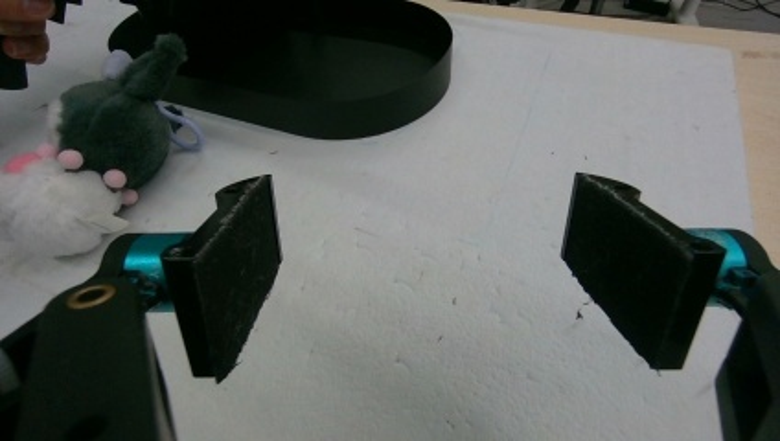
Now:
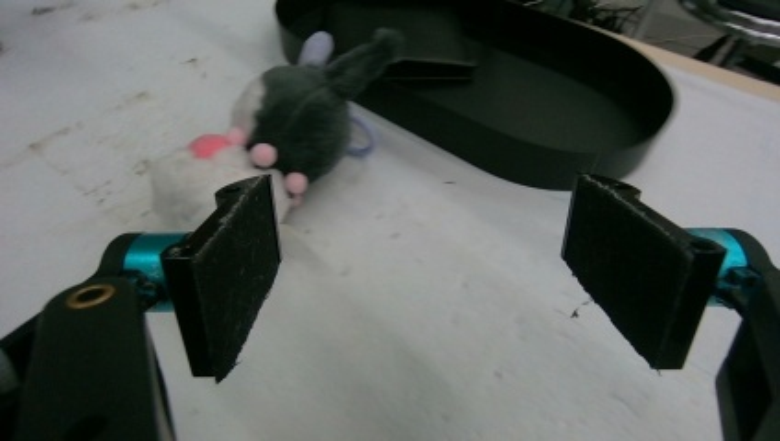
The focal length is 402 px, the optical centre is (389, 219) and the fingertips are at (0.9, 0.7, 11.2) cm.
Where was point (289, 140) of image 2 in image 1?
[94, 143]
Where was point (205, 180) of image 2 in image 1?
[14, 190]
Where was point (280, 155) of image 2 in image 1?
[86, 156]
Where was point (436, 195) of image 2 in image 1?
[262, 166]
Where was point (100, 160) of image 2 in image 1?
out of view
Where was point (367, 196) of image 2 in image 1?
[201, 180]
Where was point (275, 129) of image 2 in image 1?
[77, 136]
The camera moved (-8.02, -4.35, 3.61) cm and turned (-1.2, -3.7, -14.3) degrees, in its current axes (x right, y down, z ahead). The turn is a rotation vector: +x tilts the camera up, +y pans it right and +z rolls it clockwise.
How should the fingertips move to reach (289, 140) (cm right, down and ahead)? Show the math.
In image 1: (94, 143)
Lens distortion: small
Without the rotation = (94, 143) rotated by (1.2, 3.7, 14.3) degrees = (158, 73)
Parallax in x = 158 - 289 = -131 px
Pixels from centre = 158 - 389 = -231 px
Depth = (focal length · move right - pixels from centre · move ahead) / parallax = (402 · (-8.02) - (-231) · 3.61) / (-131) = (-3224.04 - (-833.91)) / (-131) = -2390.13 / (-131) = 18.2 cm
Right of the camera = (x - centre x) · depth / focal length = (289 - 389) · 18.2 / 402 = -4.5 cm
Down from the camera = (y - centre y) · depth / focal length = (140 - 219) · 18.2 / 402 = -3.6 cm
From the fingertips = (right, down, depth) - fingertips = (-4.5, -3.6, 18.2) - (0.9, 0.7, 11.2) = (-5.4, -4.3, 7.0) cm
Would closing now pinch that exact spot? no
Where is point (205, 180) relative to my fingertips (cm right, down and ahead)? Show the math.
In image 1: (14, 190)
Lens distortion: small
Without the rotation = (14, 190) rotated by (1.2, 3.7, 14.3) degrees = (77, 99)
Parallax in x = 77 - 205 = -128 px
Pixels from centre = 77 - 389 = -312 px
Depth = (focal length · move right - pixels from centre · move ahead) / parallax = (402 · (-8.02) - (-312) · 3.61) / (-128) = (-3224.04 - (-1126.32)) / (-128) = -2097.72 / (-128) = 16.4 cm
Right of the camera = (x - centre x) · depth / focal length = (205 - 389) · 16.4 / 402 = -7.5 cm
Down from the camera = (y - centre y) · depth / focal length = (180 - 219) · 16.4 / 402 = -1.6 cm
From the fingertips = (right, down, depth) - fingertips = (-7.5, -1.6, 16.4) - (0.9, 0.7, 11.2) = (-8.4, -2.3, 5.2) cm
Would closing now pinch that exact spot? no
